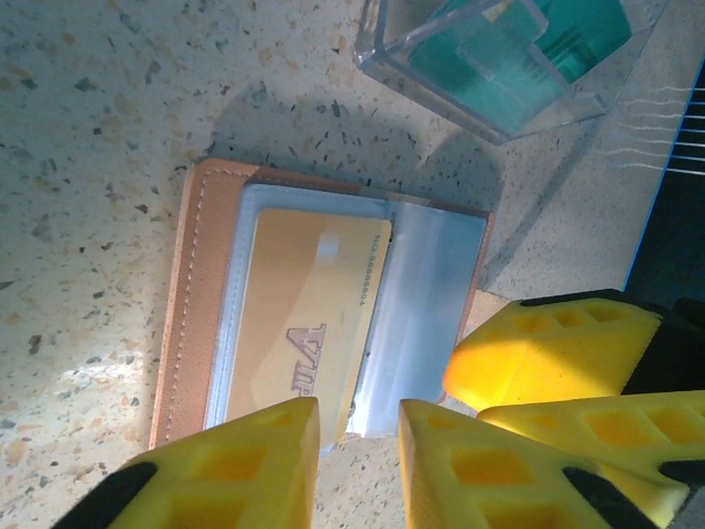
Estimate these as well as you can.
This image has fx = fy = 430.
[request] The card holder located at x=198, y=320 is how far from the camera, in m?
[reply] Approximately 0.107 m
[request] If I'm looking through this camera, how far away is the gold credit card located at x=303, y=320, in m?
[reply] Approximately 0.130 m
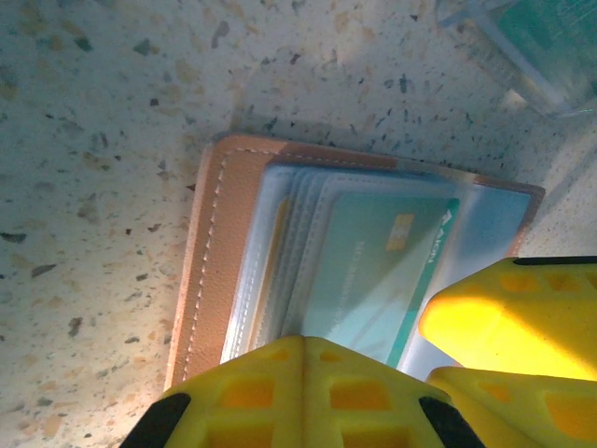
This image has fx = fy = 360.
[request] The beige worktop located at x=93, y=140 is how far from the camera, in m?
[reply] Approximately 0.060 m
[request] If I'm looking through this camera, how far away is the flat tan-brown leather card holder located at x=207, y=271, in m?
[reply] Approximately 0.079 m
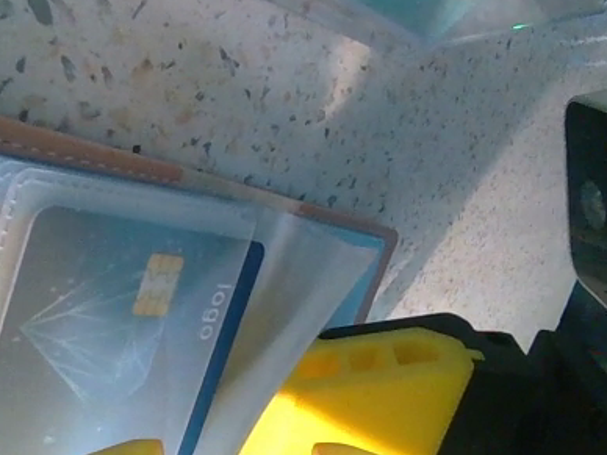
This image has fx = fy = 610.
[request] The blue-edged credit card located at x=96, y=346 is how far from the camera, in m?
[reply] Approximately 0.092 m
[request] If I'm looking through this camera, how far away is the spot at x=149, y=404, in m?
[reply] Approximately 0.106 m
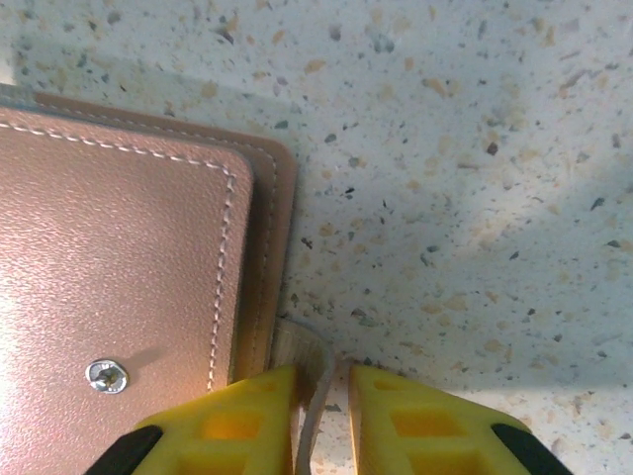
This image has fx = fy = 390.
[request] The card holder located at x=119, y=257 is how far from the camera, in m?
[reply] Approximately 0.071 m
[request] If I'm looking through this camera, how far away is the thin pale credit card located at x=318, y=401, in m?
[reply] Approximately 0.078 m
